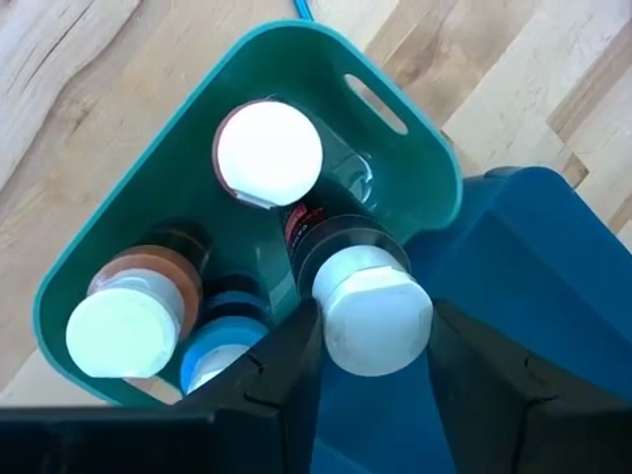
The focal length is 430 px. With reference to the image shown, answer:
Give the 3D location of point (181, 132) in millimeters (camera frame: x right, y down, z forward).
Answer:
(-47, -37, 152)

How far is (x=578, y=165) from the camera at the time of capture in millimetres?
238

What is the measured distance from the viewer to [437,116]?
220 millimetres

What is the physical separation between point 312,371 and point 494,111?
0.640 ft

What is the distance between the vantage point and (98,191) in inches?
7.90

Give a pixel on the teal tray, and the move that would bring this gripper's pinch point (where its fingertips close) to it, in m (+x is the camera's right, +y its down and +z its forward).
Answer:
(419,138), offset (0.026, -0.059, 0.059)

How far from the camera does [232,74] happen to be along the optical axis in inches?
5.93

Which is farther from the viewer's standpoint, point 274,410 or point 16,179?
point 16,179

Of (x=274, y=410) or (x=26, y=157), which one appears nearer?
(x=274, y=410)

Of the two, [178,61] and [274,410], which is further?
[178,61]

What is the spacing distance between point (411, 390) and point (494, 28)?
204 millimetres

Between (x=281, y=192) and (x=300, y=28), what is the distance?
0.216 ft

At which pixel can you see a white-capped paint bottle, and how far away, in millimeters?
(365, 310), 96 millimeters

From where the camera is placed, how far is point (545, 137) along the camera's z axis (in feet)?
0.760

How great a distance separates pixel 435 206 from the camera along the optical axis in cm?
17.7

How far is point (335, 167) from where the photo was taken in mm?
211

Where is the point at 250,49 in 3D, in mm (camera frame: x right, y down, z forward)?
(-22, -64, 146)

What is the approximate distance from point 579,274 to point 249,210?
18.6 cm

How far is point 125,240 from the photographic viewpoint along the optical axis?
0.172 m
